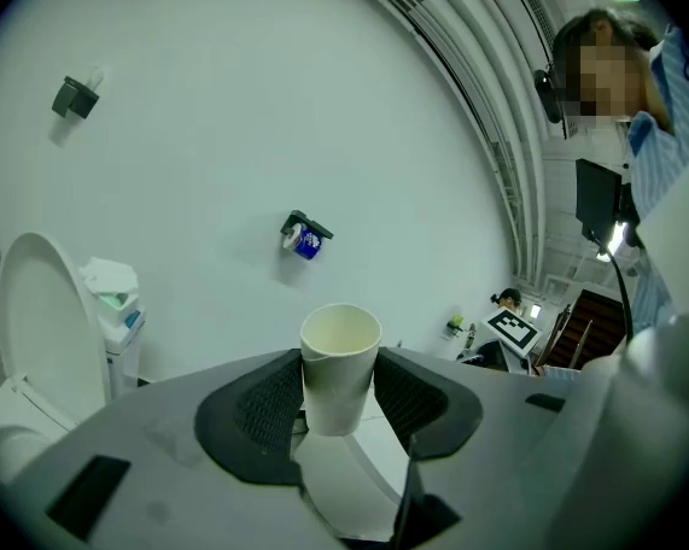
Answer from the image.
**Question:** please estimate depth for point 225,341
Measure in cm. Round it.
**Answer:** about 68 centimetres

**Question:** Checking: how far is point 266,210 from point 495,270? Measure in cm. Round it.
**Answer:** about 280 centimetres

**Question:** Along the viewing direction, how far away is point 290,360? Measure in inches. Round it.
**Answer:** about 4 inches

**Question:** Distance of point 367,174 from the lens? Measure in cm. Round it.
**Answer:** about 77 centimetres

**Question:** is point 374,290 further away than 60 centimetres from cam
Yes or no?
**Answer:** yes

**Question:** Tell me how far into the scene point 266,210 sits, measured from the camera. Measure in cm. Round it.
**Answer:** about 62 centimetres

